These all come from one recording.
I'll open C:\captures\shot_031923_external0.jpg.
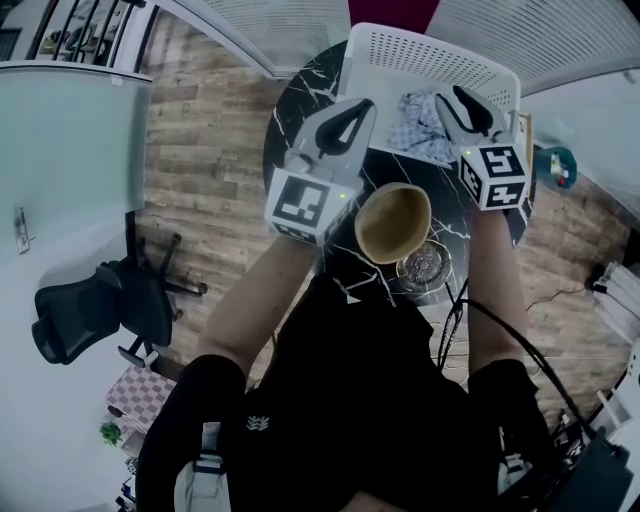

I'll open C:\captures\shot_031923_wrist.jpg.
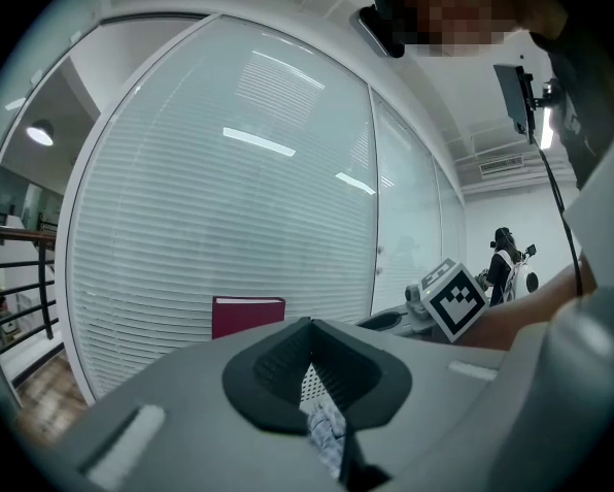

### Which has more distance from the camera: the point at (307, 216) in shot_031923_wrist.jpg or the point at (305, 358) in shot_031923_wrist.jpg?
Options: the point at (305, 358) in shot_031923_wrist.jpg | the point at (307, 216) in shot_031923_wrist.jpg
the point at (307, 216) in shot_031923_wrist.jpg

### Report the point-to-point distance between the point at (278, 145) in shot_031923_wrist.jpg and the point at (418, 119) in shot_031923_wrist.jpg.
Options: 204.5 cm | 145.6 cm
204.5 cm

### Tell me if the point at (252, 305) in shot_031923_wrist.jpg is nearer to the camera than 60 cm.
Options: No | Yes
Yes

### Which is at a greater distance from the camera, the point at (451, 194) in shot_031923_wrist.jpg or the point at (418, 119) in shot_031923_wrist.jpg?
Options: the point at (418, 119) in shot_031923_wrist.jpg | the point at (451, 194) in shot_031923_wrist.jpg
the point at (451, 194) in shot_031923_wrist.jpg

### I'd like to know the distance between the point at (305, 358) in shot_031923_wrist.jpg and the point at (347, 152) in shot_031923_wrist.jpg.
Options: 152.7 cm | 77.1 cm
77.1 cm

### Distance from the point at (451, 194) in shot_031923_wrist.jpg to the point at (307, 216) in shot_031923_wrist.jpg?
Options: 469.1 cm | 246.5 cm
246.5 cm

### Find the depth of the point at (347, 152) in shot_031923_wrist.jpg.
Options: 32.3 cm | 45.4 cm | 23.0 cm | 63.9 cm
63.9 cm

